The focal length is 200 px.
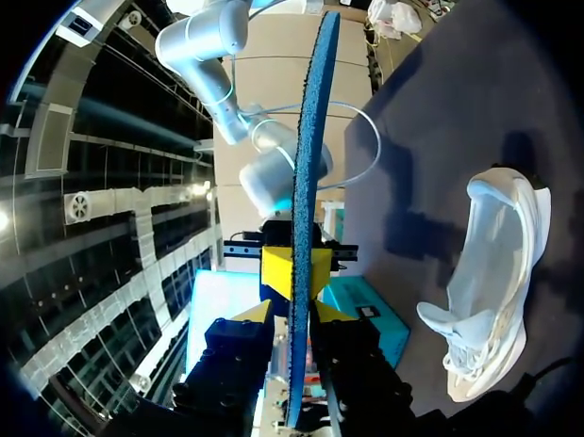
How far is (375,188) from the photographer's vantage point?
0.60 metres

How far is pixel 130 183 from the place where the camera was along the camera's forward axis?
3942 mm

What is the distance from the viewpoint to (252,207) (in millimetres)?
2258

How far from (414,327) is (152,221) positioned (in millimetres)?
6257

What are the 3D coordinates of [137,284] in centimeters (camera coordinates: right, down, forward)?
(-400.9, 167.7, 380.1)

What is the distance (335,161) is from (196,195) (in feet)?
21.37

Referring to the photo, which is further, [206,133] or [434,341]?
[206,133]

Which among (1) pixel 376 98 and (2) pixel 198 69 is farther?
(1) pixel 376 98

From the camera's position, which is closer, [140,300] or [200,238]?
[140,300]

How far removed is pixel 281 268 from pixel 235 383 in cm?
6.8

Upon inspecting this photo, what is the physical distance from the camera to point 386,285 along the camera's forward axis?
1.591ft

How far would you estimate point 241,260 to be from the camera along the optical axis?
2.52m

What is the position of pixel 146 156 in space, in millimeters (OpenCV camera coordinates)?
(-4193, -1826, 4456)

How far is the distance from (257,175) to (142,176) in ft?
19.27

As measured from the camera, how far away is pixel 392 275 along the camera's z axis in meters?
0.46

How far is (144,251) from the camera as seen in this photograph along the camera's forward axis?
432.5 centimetres

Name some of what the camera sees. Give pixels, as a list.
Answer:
- insole (308,136)

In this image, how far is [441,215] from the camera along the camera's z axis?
288mm
